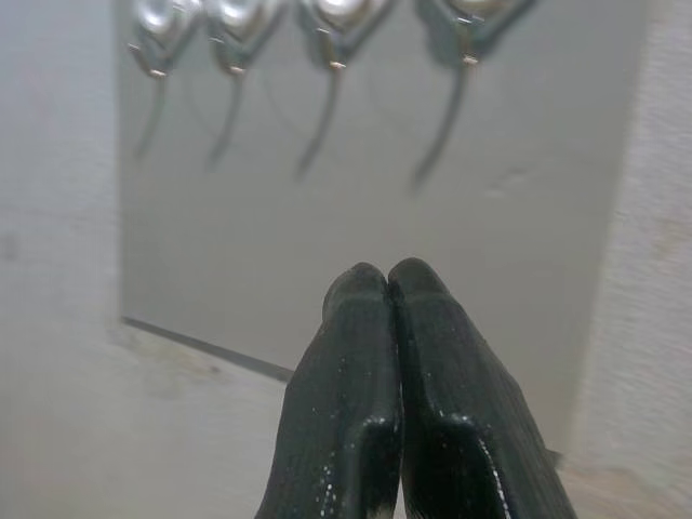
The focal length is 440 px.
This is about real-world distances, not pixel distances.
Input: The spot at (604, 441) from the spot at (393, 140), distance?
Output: around 16.2 cm
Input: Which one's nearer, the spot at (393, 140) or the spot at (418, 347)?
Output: the spot at (418, 347)
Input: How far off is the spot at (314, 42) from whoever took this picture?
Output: around 21.7 cm
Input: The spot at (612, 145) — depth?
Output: around 16.9 cm
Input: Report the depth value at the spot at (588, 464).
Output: around 19.1 cm
